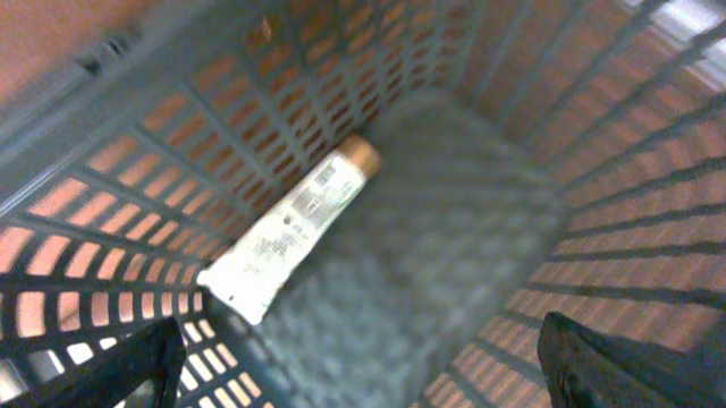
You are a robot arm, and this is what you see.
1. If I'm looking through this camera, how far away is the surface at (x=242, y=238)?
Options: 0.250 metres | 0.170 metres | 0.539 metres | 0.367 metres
0.367 metres
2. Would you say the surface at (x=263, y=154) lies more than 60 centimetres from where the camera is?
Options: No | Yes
No
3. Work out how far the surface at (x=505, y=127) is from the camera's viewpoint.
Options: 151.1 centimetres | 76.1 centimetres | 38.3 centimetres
38.3 centimetres
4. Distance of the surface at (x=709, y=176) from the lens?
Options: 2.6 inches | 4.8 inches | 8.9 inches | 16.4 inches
8.9 inches
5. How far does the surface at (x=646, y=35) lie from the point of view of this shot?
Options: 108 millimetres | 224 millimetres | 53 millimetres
224 millimetres
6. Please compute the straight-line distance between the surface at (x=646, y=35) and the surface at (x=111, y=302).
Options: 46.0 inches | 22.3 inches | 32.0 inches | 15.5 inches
15.5 inches
